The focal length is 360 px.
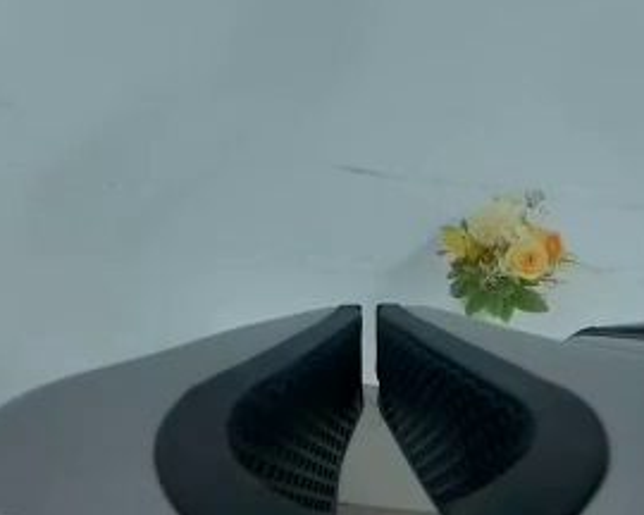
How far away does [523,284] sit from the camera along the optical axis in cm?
38.1

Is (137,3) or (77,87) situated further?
(77,87)

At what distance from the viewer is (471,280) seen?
15.81 inches

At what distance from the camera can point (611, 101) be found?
0.425m

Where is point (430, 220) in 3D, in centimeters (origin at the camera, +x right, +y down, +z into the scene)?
(15.7, -4.9, 51.2)

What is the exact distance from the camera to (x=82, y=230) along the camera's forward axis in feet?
1.974

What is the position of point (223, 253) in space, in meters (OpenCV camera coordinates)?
(-0.152, -0.002, 0.569)

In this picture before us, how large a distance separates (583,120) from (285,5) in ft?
1.664

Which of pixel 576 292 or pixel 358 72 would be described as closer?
pixel 358 72

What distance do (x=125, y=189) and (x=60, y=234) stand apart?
0.575 ft

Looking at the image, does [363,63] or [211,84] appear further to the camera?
[211,84]

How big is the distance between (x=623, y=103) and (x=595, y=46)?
4.21 inches

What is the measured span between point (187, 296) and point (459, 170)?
18.42 inches

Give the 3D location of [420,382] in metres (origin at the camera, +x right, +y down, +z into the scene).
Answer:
(0.026, 0.035, 0.099)

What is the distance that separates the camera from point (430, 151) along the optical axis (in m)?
0.486

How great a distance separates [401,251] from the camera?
52.9 centimetres

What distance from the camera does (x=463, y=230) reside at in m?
0.430

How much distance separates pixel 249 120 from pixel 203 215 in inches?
6.45

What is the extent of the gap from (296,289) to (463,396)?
49.0 cm

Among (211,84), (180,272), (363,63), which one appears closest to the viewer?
(363,63)

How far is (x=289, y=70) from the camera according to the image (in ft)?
1.587

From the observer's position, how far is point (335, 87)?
0.481 m

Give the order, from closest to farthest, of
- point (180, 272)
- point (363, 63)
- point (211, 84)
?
point (363, 63) → point (211, 84) → point (180, 272)
